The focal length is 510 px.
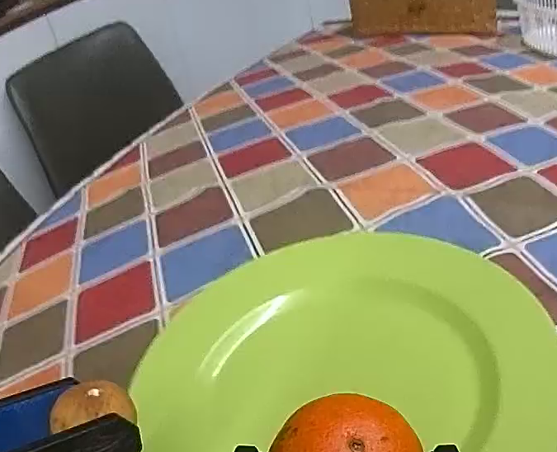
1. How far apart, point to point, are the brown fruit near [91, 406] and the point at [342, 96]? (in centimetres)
53.4
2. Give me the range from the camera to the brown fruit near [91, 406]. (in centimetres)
14.7
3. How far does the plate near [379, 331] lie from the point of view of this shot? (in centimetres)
26.6
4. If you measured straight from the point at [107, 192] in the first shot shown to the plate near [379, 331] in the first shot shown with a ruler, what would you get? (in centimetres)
39.0
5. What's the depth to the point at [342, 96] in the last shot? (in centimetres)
61.6
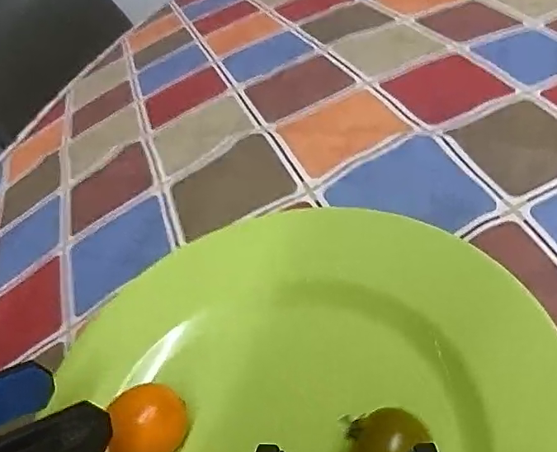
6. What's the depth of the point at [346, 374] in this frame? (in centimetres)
18.4
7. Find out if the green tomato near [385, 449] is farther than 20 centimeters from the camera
No.
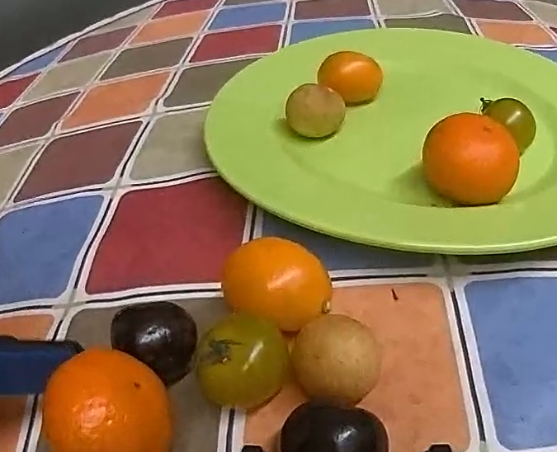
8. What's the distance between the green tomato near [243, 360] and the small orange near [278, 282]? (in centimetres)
2.9
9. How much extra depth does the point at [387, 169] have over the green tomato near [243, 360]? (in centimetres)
9.0
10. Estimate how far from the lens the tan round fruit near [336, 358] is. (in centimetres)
13.8
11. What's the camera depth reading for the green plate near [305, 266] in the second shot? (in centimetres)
21.6
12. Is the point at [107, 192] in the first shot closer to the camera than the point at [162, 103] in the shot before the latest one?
No.
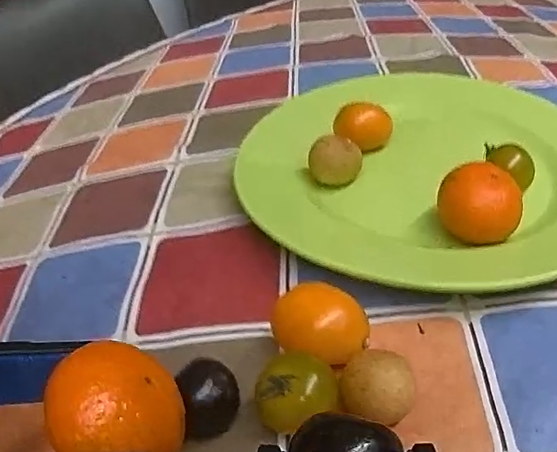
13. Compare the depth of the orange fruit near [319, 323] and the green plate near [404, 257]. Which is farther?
green plate
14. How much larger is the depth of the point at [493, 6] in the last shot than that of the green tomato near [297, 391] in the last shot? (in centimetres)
44.9
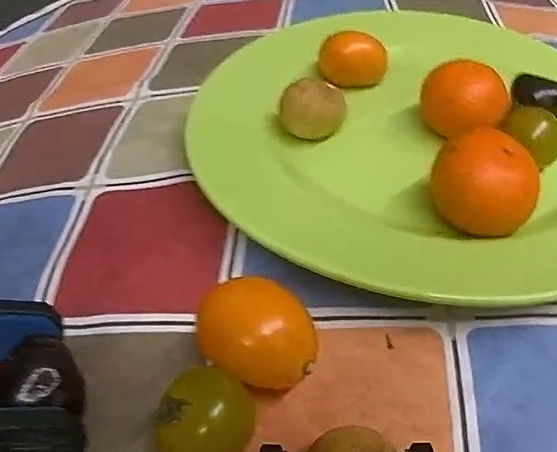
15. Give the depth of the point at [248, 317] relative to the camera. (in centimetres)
13.7
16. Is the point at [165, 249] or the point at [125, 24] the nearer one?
point at [165, 249]
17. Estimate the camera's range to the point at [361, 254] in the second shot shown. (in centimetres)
20.9
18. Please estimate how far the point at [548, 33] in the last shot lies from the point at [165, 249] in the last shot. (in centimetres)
31.0
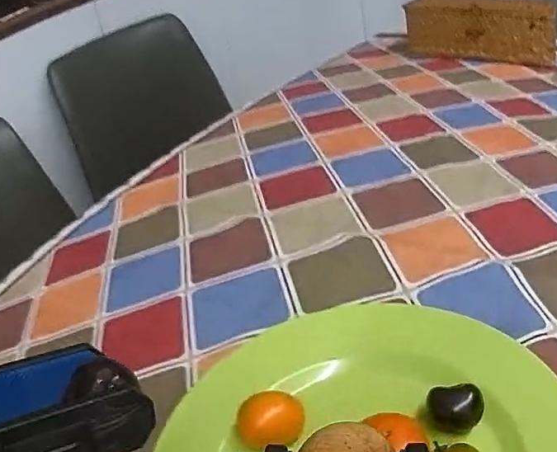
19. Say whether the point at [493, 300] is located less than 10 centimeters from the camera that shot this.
No.
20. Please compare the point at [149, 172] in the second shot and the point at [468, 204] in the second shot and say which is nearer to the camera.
point at [468, 204] in the second shot
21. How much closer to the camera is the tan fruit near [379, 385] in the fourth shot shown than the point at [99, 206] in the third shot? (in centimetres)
8.9
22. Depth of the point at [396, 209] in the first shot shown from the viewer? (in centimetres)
37.1
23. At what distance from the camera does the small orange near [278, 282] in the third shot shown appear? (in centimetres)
15.7
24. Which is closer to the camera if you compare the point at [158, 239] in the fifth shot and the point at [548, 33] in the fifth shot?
point at [158, 239] in the fifth shot
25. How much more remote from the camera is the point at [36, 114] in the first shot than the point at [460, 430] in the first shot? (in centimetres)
76.2
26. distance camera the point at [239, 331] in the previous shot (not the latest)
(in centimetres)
13.6
